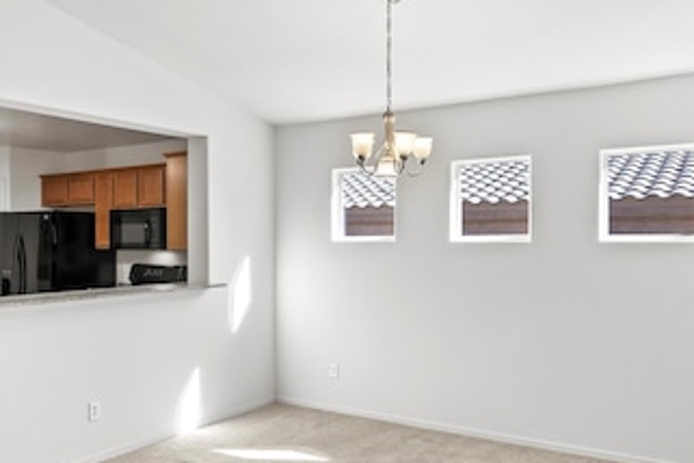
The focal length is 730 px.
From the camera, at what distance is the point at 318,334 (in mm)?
6075

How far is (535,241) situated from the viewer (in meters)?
4.99

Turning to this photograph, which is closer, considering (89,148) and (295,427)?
(295,427)

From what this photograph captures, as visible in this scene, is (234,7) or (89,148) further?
(89,148)

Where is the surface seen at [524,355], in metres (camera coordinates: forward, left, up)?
(5.02, -1.22, -0.86)

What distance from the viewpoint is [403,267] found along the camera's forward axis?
18.4 feet

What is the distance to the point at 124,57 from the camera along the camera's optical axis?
483 cm

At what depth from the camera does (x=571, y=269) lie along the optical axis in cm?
483

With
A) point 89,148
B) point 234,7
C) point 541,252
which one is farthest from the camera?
point 89,148

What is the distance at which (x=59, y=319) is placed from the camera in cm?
446

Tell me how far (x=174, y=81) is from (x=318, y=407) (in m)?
2.86

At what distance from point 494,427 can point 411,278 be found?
124 centimetres

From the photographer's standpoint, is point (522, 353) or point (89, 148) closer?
point (522, 353)

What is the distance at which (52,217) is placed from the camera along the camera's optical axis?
577 centimetres

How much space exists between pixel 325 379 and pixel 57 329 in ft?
7.68

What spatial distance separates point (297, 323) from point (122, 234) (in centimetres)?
229

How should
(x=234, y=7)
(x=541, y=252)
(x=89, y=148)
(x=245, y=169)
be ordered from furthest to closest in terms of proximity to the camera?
(x=89, y=148)
(x=245, y=169)
(x=541, y=252)
(x=234, y=7)

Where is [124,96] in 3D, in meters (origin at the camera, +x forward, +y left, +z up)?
(4.83, 1.47, 0.89)

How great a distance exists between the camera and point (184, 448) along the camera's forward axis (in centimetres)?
496

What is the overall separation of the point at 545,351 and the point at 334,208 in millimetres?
2054

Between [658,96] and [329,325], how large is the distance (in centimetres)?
301

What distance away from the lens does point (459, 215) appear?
5392mm

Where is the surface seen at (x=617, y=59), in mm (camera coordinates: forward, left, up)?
(4257, -1565, 992)
